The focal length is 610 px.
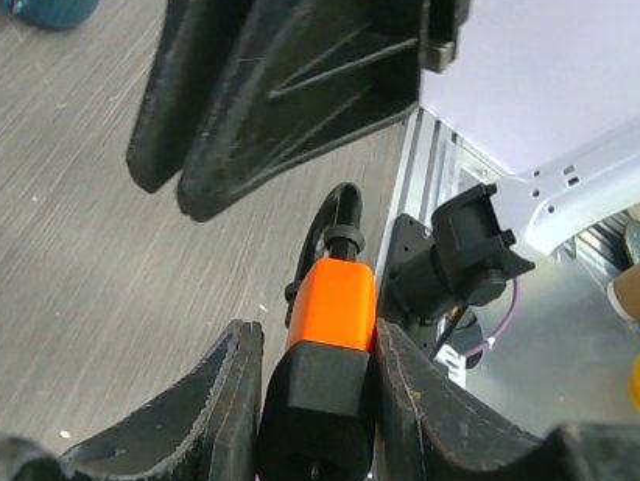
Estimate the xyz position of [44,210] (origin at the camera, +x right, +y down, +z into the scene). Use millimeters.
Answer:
(-201, -21, 447)

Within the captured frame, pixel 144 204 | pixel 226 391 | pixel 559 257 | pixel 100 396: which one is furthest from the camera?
pixel 559 257

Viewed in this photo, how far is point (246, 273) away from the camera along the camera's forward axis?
1.716 feet

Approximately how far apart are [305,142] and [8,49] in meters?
0.432

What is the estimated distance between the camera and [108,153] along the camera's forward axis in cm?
50.4

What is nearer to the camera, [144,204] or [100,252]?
[100,252]

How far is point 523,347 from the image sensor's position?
0.689 meters

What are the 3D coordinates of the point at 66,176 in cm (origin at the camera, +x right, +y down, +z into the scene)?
(-19.5, -4.9, 47.2)

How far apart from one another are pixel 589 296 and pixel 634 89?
0.277 meters

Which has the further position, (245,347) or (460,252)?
(460,252)

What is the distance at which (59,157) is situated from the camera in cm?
47.7

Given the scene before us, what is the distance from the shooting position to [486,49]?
29.33 inches

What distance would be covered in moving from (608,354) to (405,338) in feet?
2.496

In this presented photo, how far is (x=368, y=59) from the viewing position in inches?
6.68

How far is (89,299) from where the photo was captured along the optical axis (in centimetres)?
43.3

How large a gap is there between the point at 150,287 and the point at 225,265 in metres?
0.071

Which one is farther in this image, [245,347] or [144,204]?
[144,204]

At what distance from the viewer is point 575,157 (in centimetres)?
47.0

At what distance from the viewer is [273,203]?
582 millimetres

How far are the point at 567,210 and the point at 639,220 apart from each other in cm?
65.6

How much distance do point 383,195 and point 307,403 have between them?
22.92 inches

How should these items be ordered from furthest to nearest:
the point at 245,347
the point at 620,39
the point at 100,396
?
1. the point at 620,39
2. the point at 100,396
3. the point at 245,347

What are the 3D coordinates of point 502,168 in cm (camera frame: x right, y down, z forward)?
(25.9, -10.2, 86.7)
